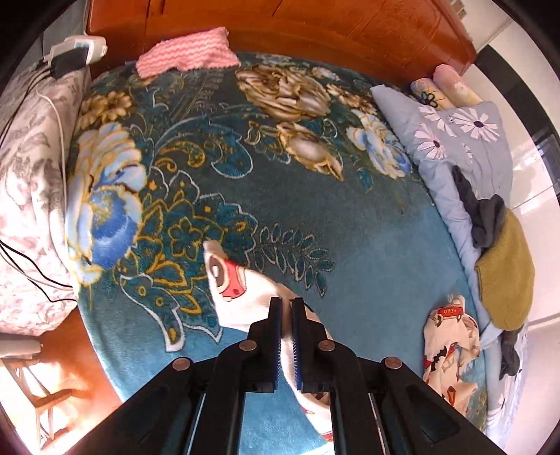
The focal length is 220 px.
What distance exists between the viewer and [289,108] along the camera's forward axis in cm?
33.7

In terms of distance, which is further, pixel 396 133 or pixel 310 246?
pixel 396 133

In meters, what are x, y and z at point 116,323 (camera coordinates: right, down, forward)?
(-0.160, 0.075, 0.150)

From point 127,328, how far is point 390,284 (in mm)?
333

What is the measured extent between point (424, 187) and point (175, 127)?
526mm

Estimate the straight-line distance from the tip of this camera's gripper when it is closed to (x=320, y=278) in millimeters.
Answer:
123

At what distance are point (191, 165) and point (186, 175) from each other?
0.018 m

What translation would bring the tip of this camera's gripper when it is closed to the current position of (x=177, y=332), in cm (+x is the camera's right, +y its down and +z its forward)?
(-9.8, 4.6, 4.0)

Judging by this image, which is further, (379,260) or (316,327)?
(379,260)

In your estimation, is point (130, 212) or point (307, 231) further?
point (307, 231)

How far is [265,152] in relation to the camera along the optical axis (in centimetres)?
28.4

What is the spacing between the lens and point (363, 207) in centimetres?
31.8

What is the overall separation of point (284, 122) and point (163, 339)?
1.154 feet

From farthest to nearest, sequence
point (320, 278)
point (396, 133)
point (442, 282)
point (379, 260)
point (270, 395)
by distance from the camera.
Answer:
1. point (396, 133)
2. point (442, 282)
3. point (379, 260)
4. point (320, 278)
5. point (270, 395)

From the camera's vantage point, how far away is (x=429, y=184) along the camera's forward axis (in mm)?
416

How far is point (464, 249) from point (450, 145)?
0.366 metres

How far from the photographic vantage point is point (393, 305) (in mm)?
277

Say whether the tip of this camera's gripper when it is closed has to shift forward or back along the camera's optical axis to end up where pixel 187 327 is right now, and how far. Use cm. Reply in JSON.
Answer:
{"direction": "forward", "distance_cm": 4.6}

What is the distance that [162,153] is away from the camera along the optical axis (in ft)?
0.716

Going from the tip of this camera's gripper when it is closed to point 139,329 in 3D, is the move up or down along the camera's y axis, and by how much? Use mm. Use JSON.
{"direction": "down", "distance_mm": 44}

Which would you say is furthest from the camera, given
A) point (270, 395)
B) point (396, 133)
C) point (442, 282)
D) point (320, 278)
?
point (396, 133)

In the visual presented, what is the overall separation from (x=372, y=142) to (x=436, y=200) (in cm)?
20.6

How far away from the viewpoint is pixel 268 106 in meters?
0.318

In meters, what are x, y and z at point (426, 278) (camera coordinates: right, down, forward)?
(0.261, 0.059, 0.328)

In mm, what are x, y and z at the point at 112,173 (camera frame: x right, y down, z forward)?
(-201, -85, 184)

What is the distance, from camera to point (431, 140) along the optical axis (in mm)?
397

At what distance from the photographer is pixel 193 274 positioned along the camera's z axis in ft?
0.637
